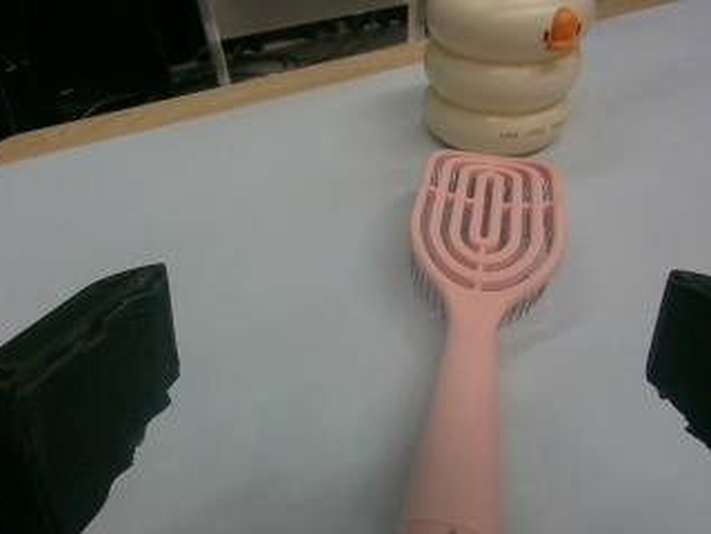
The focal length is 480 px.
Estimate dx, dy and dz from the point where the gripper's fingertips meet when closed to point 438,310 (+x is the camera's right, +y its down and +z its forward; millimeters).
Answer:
(28, 13, 120)

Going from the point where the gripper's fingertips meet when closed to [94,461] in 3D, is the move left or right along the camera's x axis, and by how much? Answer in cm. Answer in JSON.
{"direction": "left", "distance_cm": 4.8}

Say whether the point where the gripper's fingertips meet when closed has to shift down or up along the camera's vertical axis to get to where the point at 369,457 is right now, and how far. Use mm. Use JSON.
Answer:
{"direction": "down", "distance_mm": 66}

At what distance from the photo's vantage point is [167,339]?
0.274ft

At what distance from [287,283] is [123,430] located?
0.606 ft

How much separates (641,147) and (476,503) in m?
0.291

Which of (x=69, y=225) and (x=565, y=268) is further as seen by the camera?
(x=69, y=225)

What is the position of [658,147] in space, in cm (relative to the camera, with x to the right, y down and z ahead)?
(21.1, -8.3, 32.8)

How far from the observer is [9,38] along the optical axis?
5.075 feet

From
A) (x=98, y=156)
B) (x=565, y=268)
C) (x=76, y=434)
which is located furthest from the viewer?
(x=98, y=156)

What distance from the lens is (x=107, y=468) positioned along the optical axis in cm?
6.9

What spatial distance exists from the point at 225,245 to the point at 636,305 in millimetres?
221

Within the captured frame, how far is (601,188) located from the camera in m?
0.299

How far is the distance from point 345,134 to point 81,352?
12.64 inches

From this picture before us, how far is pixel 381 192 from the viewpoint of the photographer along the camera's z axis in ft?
1.016

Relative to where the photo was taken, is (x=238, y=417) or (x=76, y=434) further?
(x=238, y=417)

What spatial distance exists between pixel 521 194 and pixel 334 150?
5.96 inches

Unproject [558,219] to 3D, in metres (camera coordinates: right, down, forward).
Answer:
(0.096, -0.022, 0.224)

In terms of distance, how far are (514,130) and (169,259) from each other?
22.6 cm

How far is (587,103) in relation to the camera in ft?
1.238

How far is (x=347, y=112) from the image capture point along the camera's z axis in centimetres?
38.9

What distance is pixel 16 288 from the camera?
26.7 cm

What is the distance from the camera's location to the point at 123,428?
73mm

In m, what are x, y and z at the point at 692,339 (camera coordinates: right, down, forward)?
(0.055, 0.012, 0.077)

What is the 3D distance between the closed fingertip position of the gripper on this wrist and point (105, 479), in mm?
69

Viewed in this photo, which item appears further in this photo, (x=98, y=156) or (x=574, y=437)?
(x=98, y=156)

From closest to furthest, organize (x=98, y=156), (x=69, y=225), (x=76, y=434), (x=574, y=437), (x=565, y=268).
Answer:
1. (x=76, y=434)
2. (x=574, y=437)
3. (x=565, y=268)
4. (x=69, y=225)
5. (x=98, y=156)
